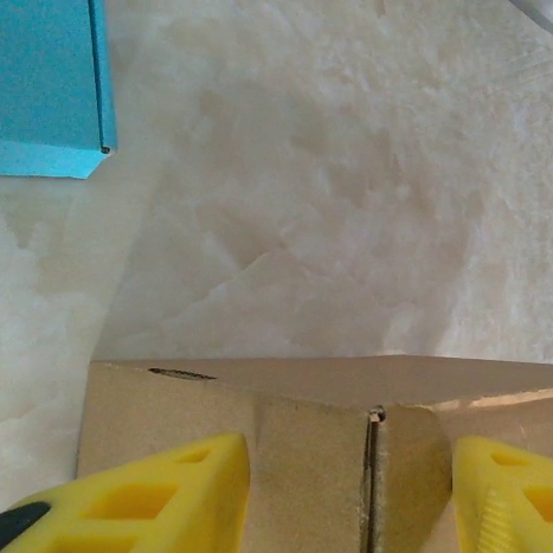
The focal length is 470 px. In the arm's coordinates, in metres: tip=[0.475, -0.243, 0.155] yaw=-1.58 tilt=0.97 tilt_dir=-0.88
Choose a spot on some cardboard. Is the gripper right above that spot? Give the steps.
Cardboard: pixel (351, 437)
Where the gripper would land: (349, 458)
Offset right in the picture: about -0.009 m
Offset up in the picture: about 0.006 m
Picture right, in the arm's axes = (cos(yaw), sin(yaw)) = (cos(-1.58), sin(-1.58)) = (-0.009, -1.000)
Picture up, in the arm's axes = (-sin(yaw), cos(yaw)) = (1.000, -0.009)
Move = offset right * picture right + offset up * picture up = -0.009 * (-0.009, -1.000) + 0.006 * (1.000, -0.009) = (0.006, 0.009) m
Goal = tip + move = (0.475, -0.243) + (0.006, 0.009) = (0.481, -0.234) m
Length of the move = sqrt(0.006^2 + 0.009^2) = 0.011 m
Lined up (within 0.02 m)? 0.011 < 0.02, so yes
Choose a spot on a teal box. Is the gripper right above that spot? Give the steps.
Teal box: pixel (43, 101)
Where the gripper would land: (349, 458)
Offset right in the picture: about -0.033 m
Offset up in the picture: about 0.100 m
Picture right, in the arm's axes = (cos(yaw), sin(yaw)) = (cos(-1.58), sin(-1.58)) = (-0.009, -1.000)
Picture up, in the arm's axes = (-sin(yaw), cos(yaw)) = (1.000, -0.009)
Move = offset right * picture right + offset up * picture up = -0.033 * (-0.009, -1.000) + 0.100 * (1.000, -0.009) = (0.100, 0.032) m
Goal = tip + move = (0.475, -0.243) + (0.100, 0.032) = (0.575, -0.211) m
Length of the move = sqrt(0.100^2 + 0.032^2) = 0.105 m
Lined up (within 0.02 m)? 0.105 >= 0.02, so no
